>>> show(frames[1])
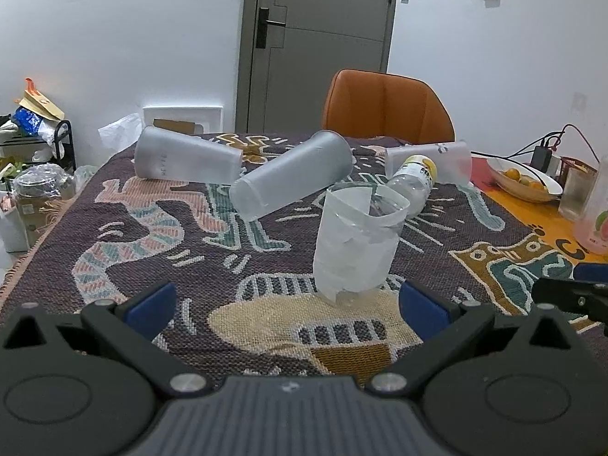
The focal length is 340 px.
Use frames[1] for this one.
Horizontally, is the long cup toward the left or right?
Left.
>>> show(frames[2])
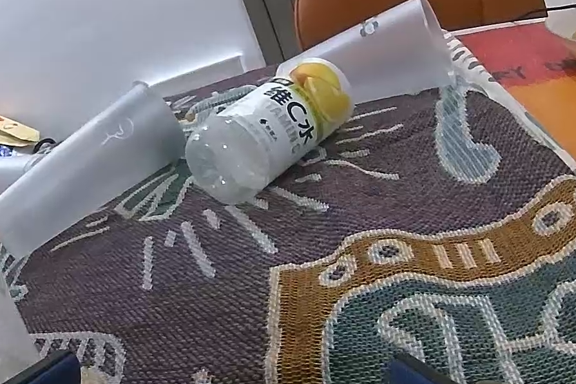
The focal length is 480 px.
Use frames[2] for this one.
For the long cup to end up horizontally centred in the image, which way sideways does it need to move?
Right.
